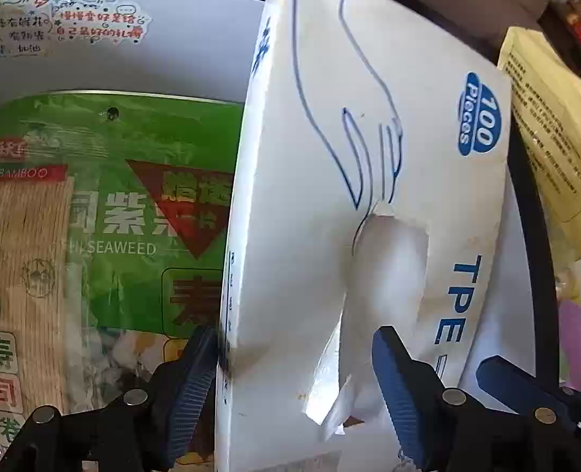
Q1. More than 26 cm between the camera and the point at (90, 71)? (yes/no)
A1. No

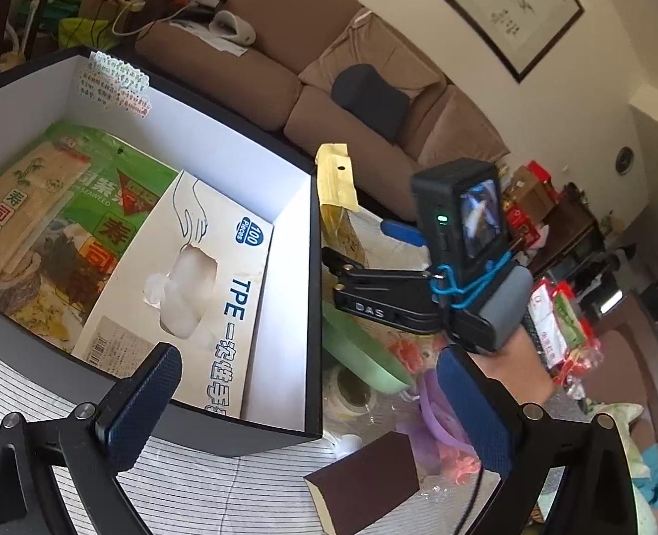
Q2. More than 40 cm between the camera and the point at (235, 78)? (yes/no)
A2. Yes

